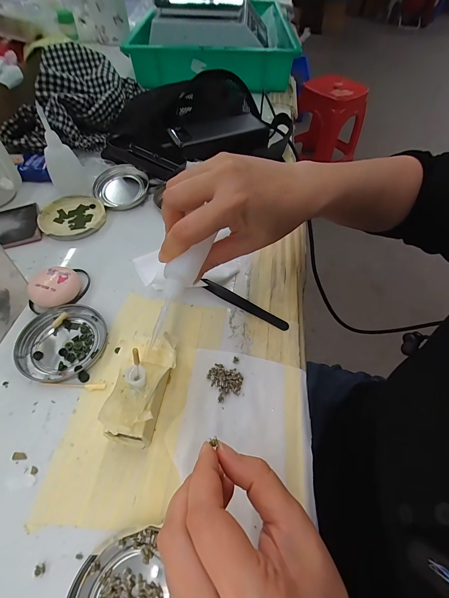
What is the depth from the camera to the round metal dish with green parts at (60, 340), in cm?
27.6
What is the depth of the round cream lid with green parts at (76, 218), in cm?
37.5
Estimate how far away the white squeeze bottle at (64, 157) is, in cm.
37.5
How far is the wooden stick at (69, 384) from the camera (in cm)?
25.3
